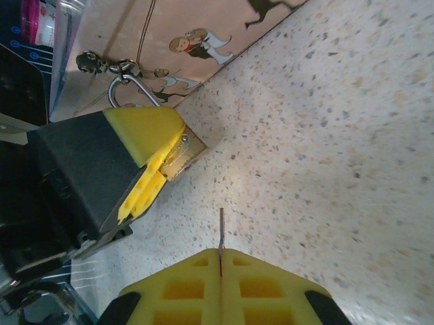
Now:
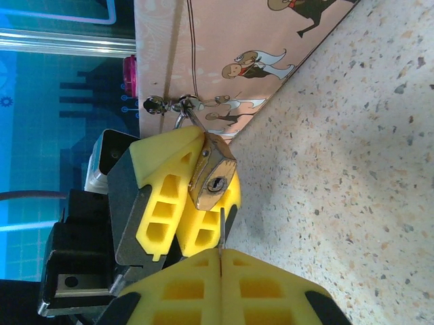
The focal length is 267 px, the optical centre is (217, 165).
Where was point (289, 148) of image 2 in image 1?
[216, 131]
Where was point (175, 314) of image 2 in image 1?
on the gripper
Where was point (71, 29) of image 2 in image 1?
out of view
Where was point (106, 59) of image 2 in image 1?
out of view
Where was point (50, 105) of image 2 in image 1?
out of view
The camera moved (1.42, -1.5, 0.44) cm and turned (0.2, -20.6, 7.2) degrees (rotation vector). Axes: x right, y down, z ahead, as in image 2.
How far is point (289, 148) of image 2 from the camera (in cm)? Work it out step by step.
Same point in image 1: (216, 131)
Lens distortion: small
Without the rotation = (216, 131) rotated by (-0.2, 20.6, -7.2) degrees = (311, 124)
Disparity in y = 124 - 148 = -24 px
Pixels from centre = 124 - 165 = -41 px
Depth = (focal length · move down - pixels from centre · move ahead) / disparity = (267 · (-1.5) - (-41) · 0.44) / (-24) = (-400.5 - (-18.04)) / (-24) = -382.46 / (-24) = 15.9 cm
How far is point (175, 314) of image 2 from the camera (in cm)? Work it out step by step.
Same point in image 1: it moves with the camera, so can't triangulate
Depth by eye ≈ 6.0 cm
